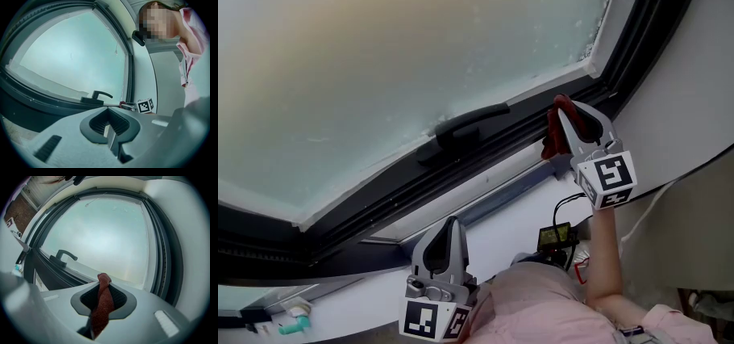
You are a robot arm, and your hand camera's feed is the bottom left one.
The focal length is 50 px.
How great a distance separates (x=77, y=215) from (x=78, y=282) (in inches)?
17.38

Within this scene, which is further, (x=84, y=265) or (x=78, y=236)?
(x=78, y=236)

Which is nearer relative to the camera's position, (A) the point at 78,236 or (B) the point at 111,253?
(B) the point at 111,253

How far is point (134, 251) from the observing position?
192 millimetres

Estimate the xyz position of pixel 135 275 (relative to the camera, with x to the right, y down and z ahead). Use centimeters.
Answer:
(11.8, 6.6, 17.0)

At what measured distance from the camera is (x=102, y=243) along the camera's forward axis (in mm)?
206

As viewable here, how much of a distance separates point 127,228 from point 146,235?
0.369 ft

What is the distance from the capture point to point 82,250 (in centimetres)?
20.5

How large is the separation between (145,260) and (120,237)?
0.500ft

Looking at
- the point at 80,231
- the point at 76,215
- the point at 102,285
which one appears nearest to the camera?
the point at 102,285

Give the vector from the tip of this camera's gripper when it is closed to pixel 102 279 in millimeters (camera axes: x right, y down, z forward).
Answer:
(2, -8, -7)

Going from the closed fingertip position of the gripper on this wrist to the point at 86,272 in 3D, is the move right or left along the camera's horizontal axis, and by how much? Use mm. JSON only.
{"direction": "left", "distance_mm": 66}

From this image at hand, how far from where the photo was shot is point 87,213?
27.6cm

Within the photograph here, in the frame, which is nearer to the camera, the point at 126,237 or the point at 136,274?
the point at 136,274

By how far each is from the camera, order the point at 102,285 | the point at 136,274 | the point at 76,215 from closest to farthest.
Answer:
the point at 102,285
the point at 136,274
the point at 76,215

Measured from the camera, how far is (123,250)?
0.642 ft

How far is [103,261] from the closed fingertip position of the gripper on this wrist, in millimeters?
93

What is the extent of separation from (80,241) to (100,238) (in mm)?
101

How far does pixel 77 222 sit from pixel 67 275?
32.7 cm

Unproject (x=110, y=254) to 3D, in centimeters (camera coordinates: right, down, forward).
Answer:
(2.2, -1.5, 19.4)

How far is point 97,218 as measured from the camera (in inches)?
9.83

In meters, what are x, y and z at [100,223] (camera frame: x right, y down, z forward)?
(-0.028, -0.187, 0.236)

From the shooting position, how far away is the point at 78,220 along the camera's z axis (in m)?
0.262

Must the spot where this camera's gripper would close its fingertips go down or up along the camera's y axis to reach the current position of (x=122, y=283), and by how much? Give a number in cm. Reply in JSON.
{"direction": "down", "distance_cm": 3.9}

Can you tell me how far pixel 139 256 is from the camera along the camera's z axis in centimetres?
18.5

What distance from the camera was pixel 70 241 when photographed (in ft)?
0.733

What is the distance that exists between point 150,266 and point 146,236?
16.0cm
